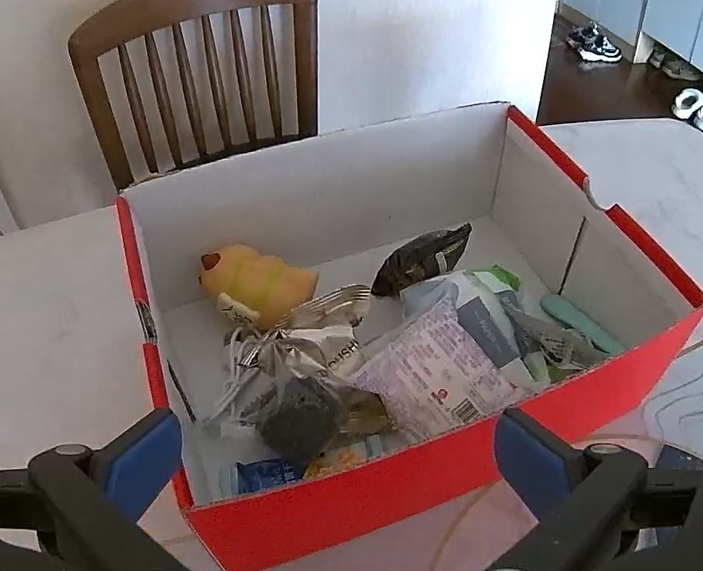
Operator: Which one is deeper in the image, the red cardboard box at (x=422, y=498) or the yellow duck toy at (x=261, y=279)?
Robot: yellow duck toy
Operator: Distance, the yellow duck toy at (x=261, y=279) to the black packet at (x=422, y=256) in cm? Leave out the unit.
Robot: 10.1
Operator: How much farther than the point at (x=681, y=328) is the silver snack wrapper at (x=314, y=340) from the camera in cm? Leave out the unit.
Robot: 5.8
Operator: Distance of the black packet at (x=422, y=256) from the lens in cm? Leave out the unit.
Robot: 35.8
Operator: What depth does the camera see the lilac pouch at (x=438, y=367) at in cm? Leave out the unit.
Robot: 28.2
